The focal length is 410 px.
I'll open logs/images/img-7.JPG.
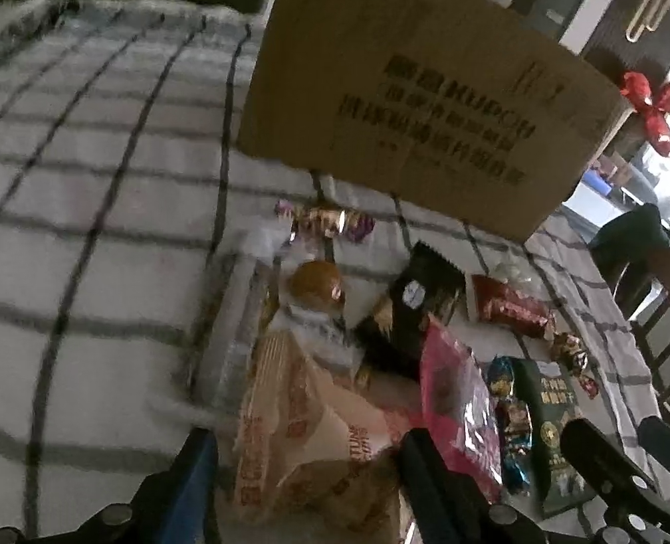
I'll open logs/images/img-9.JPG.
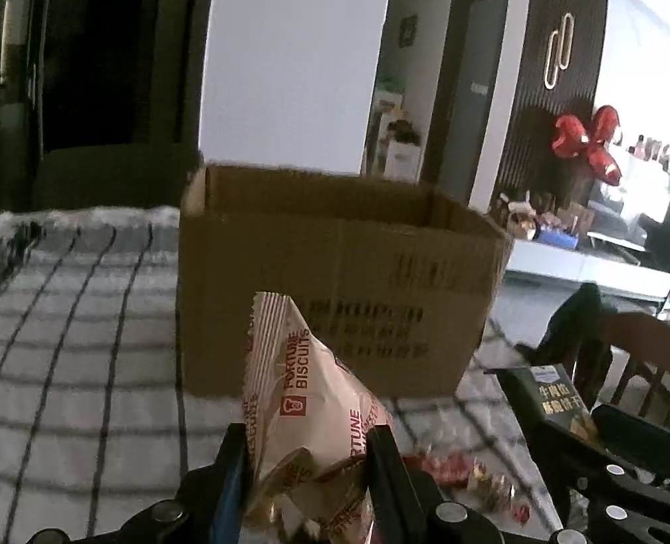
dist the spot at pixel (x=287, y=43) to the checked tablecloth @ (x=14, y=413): 136.5 cm
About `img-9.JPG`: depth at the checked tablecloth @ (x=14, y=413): 23.5 cm
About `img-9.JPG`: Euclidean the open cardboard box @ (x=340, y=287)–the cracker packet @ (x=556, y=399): 15.2 cm
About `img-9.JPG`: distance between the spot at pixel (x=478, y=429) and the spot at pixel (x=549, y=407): 16.4 cm
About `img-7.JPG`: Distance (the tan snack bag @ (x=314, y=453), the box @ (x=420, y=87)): 20.3 cm
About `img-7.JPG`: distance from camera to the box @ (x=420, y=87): 21.6 cm
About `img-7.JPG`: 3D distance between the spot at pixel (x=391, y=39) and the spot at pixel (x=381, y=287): 13.5 cm
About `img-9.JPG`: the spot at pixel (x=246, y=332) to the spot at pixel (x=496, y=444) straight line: 21.4 cm
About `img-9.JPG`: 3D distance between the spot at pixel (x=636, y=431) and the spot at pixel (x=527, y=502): 13.4 cm
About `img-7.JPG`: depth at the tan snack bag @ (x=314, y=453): 9.2 cm
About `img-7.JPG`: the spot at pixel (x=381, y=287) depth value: 21.1 cm
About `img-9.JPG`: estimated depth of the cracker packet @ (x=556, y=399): 16.5 cm
